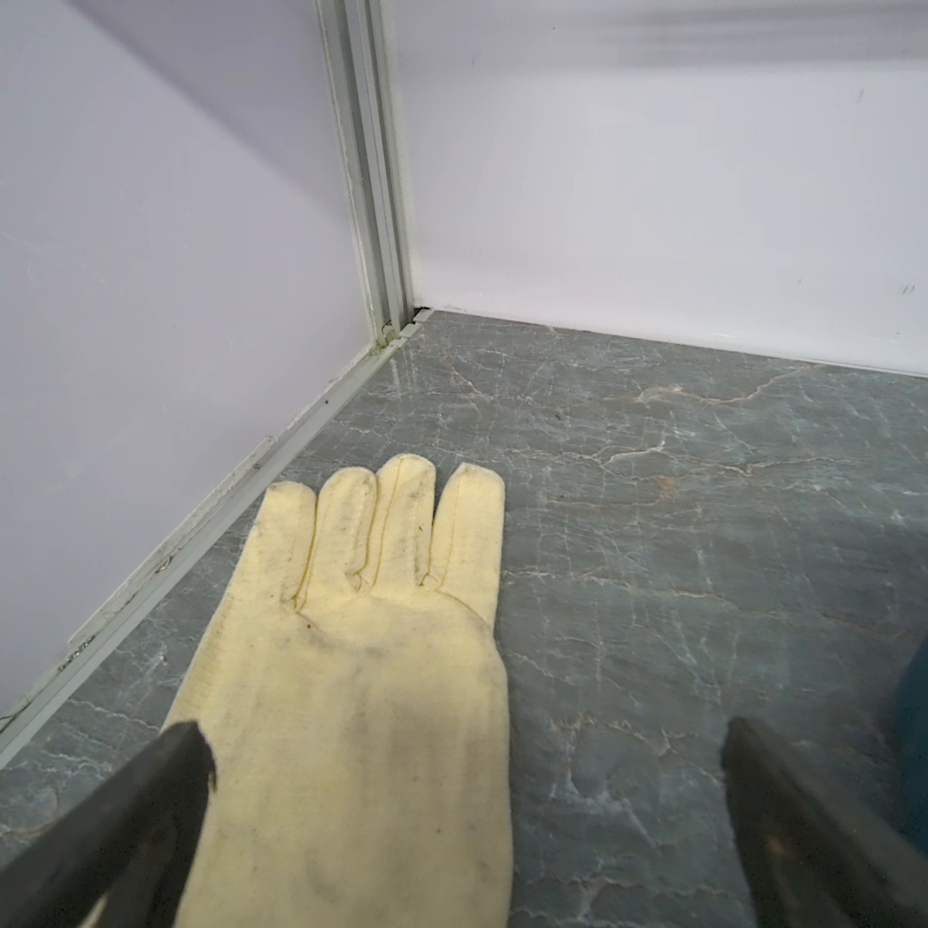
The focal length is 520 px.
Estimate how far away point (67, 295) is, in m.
0.258
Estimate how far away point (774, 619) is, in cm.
22.5
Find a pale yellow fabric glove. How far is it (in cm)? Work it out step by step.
Pixel: (360, 683)
Endpoints: (176, 697), (507, 689)
Size in the image = √((507 − 176)² + (697 − 689)²) = 331 px
Physical size ≈ 13.5 cm
Depth = focal length × physical size / size in the image = 520 × 13.5 / 331 = 21.2 cm
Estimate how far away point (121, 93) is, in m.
0.265
